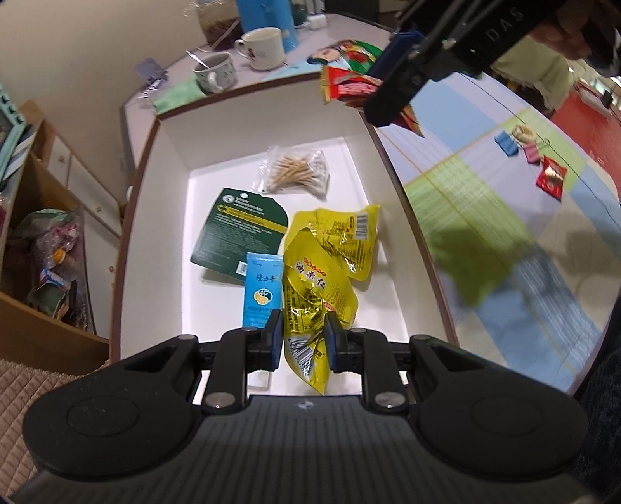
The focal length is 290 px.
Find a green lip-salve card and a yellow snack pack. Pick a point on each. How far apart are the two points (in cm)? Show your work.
Green lip-salve card: pixel (244, 223), depth ≈ 33.2 cm
Yellow snack pack: pixel (348, 235), depth ≈ 30.2 cm
Offset across the image ≈ 11.7 cm
Depth offset = 33.2 - 30.2 = 3.0 cm
Distance = √(offset across the image² + depth offset²) = √(11.7² + 3.0²) = 12.1 cm
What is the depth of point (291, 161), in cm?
36.5
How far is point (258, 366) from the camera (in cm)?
9.9
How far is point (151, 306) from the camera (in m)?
0.251
